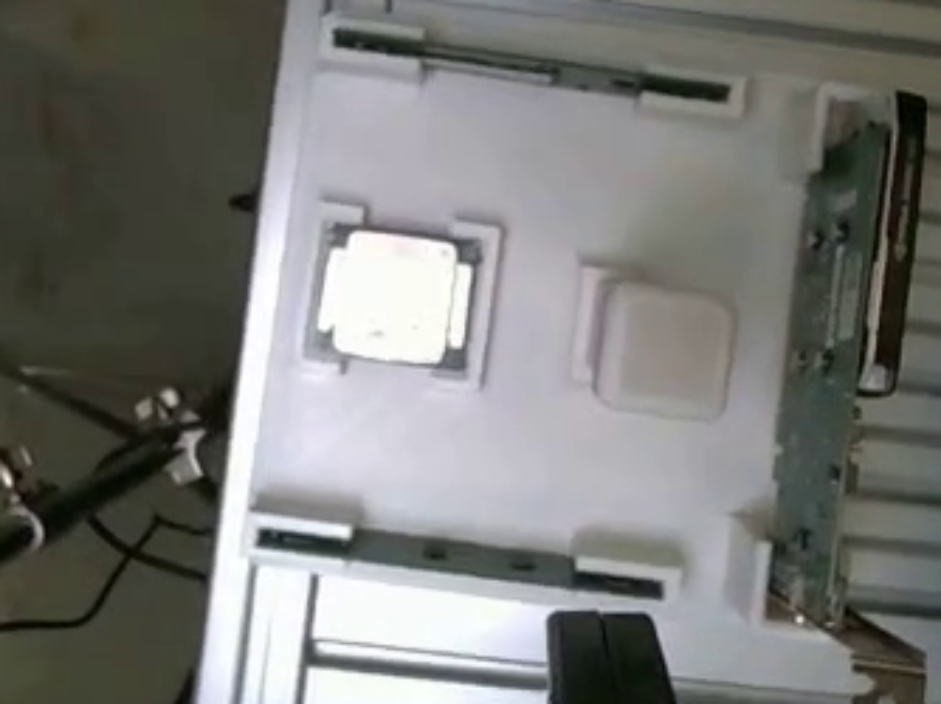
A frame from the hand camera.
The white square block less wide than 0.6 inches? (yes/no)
no
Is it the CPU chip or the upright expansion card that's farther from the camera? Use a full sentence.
In terms of distance to the camera, between the CPU chip and the upright expansion card the larger belongs to the CPU chip.
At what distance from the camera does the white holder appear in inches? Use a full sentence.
In this image, the depth of the white holder is roughly 15.3 inches.
